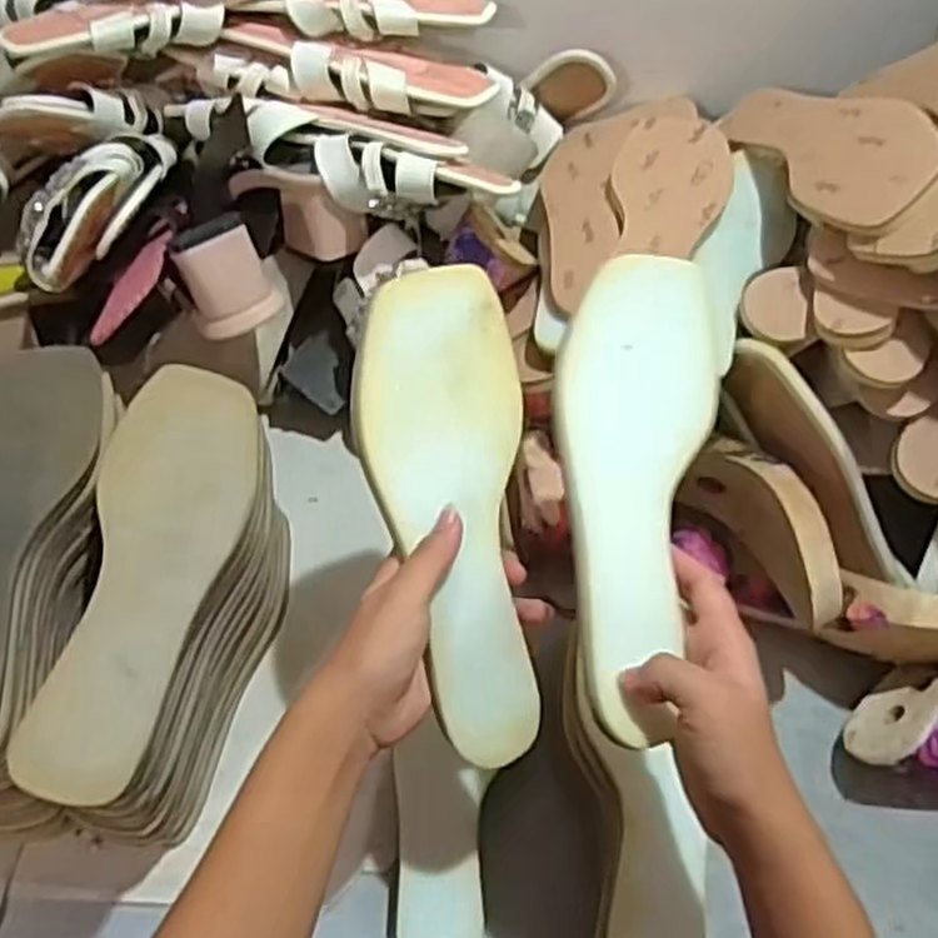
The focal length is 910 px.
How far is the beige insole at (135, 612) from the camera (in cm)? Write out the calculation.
Edges: (212, 372), (69, 806)
True size ≈ 23.9 cm
Apparent size = √((212 - 69)² + (806 - 372)²) = 457 px
Distance from the camera = focal length × true size / apparent size = 910 × 23.9 / 457 = 47.6 cm
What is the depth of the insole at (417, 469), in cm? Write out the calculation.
Edges: (455, 263), (484, 770)
True size ≈ 24.9 cm
Apparent size = √((484 - 455)² + (770 - 263)²) = 508 px
Distance from the camera = focal length × true size / apparent size = 910 × 24.9 / 508 = 44.6 cm
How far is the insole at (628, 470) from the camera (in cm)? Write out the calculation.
Edges: (657, 257), (610, 737)
True size ≈ 23.0 cm
Apparent size = √((657 - 610)² + (737 - 257)²) = 482 px
Distance from the camera = focal length × true size / apparent size = 910 × 23.0 / 482 = 43.4 cm
